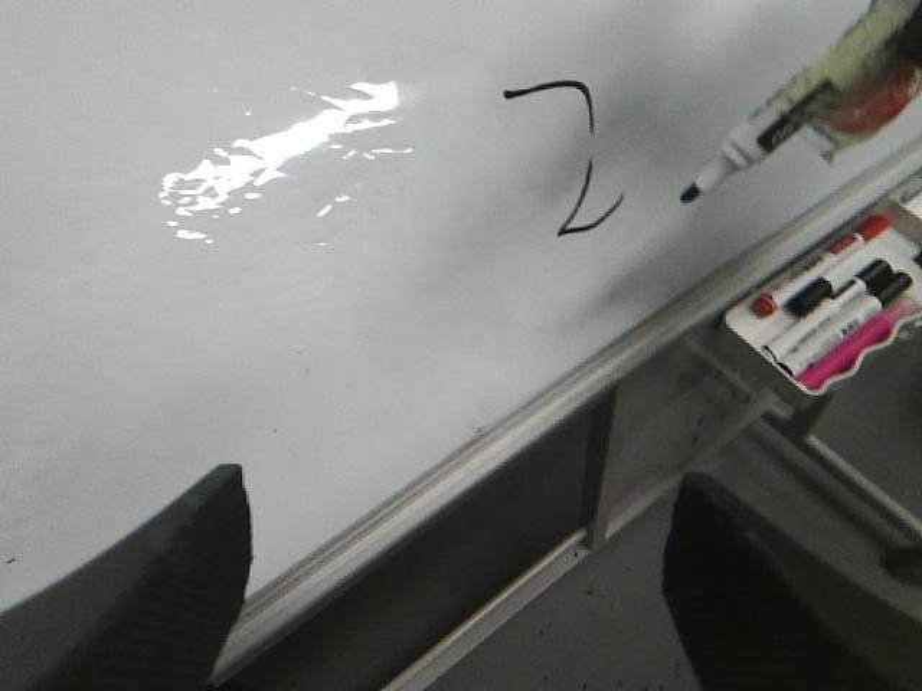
[request] Give the lateral move that would center the gripper on the whiteboard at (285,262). [centimetres]
[reply] About 6.4 cm to the left.
[request] How far back from the lens is the whiteboard? [centimetres]
[reply] Roughly 26.9 cm.
